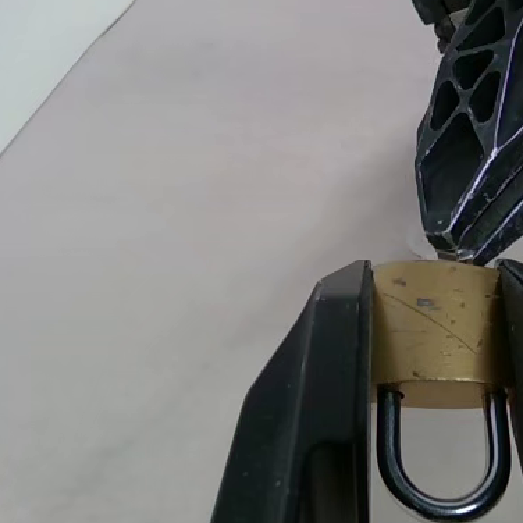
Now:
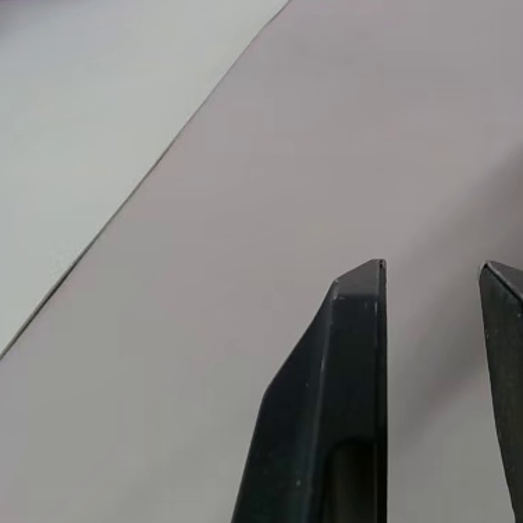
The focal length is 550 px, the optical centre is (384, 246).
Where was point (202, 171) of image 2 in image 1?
[27, 218]
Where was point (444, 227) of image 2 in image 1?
[298, 259]
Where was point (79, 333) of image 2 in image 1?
out of view
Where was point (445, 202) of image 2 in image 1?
[300, 231]
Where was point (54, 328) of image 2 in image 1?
out of view
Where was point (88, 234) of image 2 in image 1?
out of view
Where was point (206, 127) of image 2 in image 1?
[33, 165]
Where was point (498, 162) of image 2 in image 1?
[356, 181]
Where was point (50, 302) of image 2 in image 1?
out of view
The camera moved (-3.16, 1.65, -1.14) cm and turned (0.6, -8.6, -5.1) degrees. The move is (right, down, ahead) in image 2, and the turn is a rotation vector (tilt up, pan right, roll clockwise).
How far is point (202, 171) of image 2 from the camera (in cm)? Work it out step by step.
In image 1: (27, 218)
Lens distortion: too large to triangulate
Depth ~ 29.8 cm
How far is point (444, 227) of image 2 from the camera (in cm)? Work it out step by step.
In image 1: (298, 259)
Lens distortion: small
With the camera's turn undone = (298, 259) rotated by (-0.6, 8.6, 5.1) degrees = (380, 261)
Shift in x = 380 - 444 = -64 px
Pixels from centre = 380 - 384 = -4 px
Depth = (focal length * move right - pixels from centre * move ahead) / shift = (550 * (-3.16) - (-4) * (-1.14)) / (-64) = (-1738 - 4.56) / (-64) = -1742.56 / (-64) = 27.2 cm
